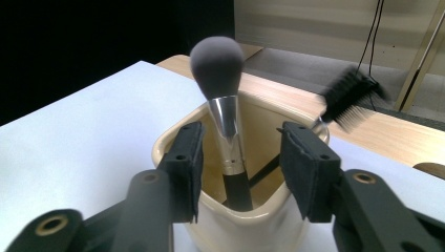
1. Check which of the round-headed brush at (220, 100) and the surface at (327, 234) is farther from the camera.
1. the surface at (327, 234)
2. the round-headed brush at (220, 100)
1
2. Who's closer to the camera, the surface at (122, 45) or the surface at (324, 220)?
1. the surface at (324, 220)
2. the surface at (122, 45)
1
3. Is the surface at (345, 214) farther from the camera than the surface at (89, 90), or is it the other way around?
1. the surface at (345, 214)
2. the surface at (89, 90)
2
4. What's the camera depth reading for the surface at (335, 208)?
1. 3.9 centimetres
2. 6.9 centimetres
3. 2.2 centimetres
2
5. How much distance separates the camera from the surface at (100, 164)?
1. 14.4 centimetres
2. 28.3 centimetres
2
6. Please determine how far apart the surface at (345, 214) and the round-headed brush at (220, 100) are.
1. 48.3 centimetres
2. 27.1 centimetres
3. 8.5 centimetres
4. 15.2 centimetres
3
7. how far the surface at (122, 45) from the surface at (89, 90)
1. 36.5 centimetres
2. 102.3 centimetres
3. 61.1 centimetres
3
